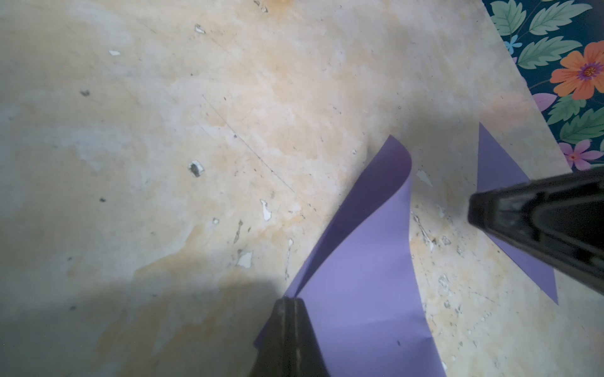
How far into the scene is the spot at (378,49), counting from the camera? Approximately 17.1 cm.
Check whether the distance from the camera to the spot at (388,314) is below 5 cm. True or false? False.
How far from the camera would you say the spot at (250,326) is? Approximately 8.2 cm.
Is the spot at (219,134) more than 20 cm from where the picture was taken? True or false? False.
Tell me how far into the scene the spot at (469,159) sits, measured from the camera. Approximately 19.4 cm.
